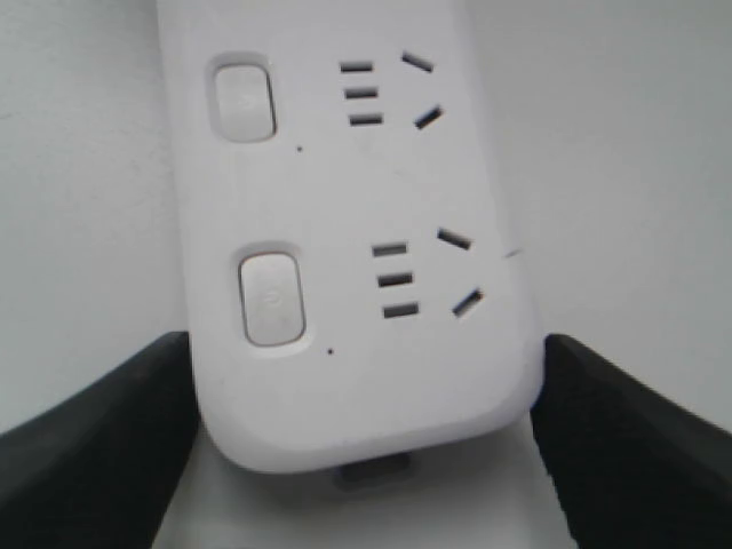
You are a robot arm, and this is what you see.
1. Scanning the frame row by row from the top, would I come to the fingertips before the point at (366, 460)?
Yes.
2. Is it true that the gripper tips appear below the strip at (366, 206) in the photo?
Yes.
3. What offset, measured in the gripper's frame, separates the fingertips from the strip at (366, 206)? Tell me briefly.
Should be 0.1 centimetres to the left, 4.2 centimetres up and 0.0 centimetres forward.
